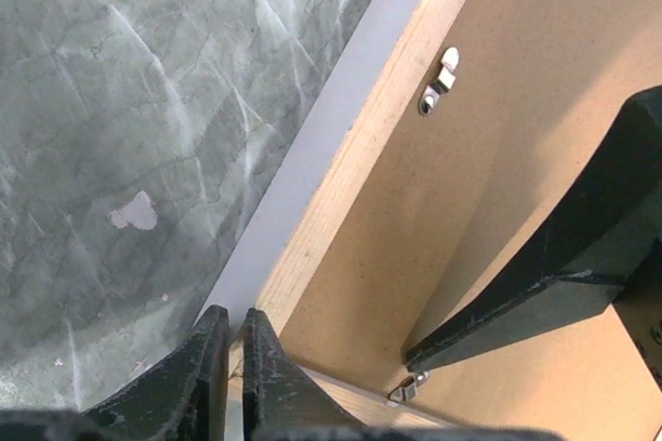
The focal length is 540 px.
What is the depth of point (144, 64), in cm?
13.3
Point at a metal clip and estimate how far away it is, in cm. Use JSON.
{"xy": [439, 87], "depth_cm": 17.1}
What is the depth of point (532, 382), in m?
0.275
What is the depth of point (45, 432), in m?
0.034
